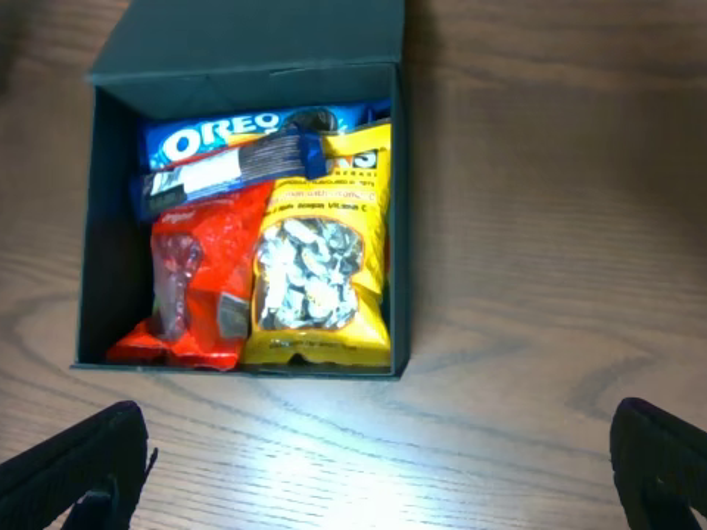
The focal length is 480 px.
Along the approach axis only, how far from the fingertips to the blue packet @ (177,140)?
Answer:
Approximately 26.3 centimetres
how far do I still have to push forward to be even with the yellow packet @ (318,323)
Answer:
Approximately 18.5 centimetres
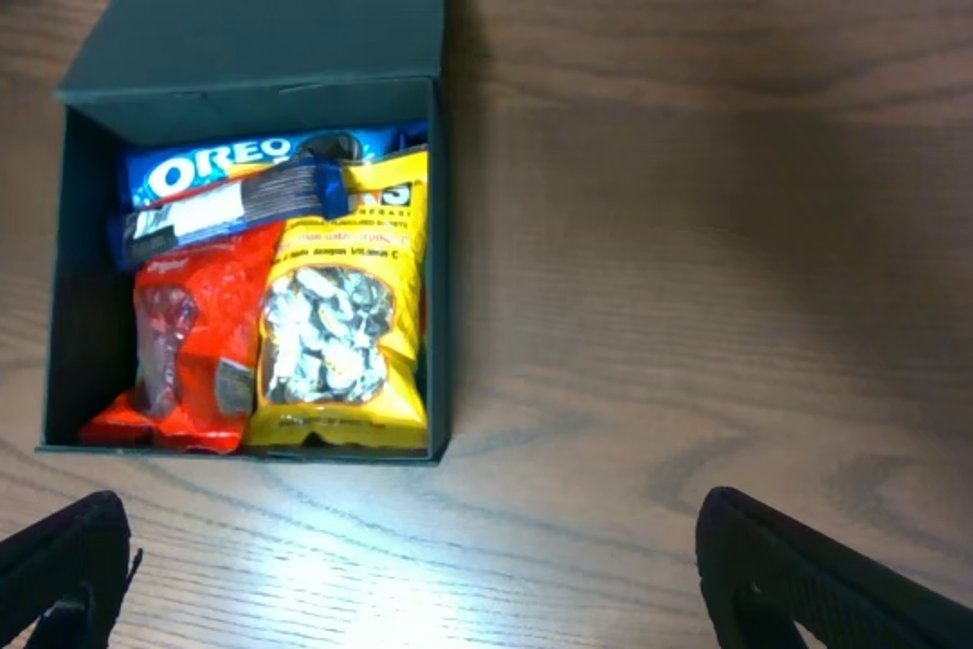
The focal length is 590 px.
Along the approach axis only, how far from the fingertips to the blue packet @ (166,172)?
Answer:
Approximately 26.3 centimetres
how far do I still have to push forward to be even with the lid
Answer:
Approximately 26.2 centimetres
